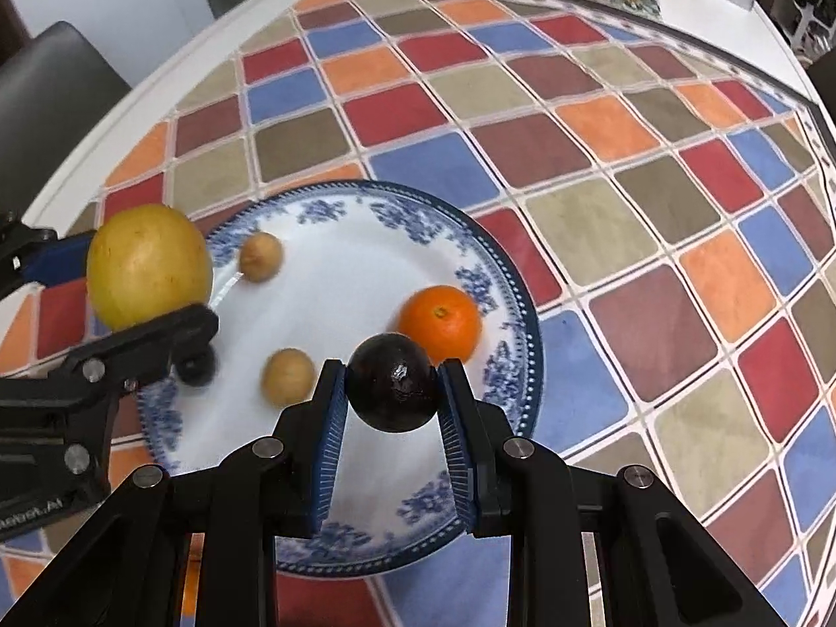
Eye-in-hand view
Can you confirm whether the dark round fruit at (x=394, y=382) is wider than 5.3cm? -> No
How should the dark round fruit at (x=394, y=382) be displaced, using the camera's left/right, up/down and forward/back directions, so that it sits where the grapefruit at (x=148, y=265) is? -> Left by 7.8cm; up by 3.0cm; forward by 1.0cm
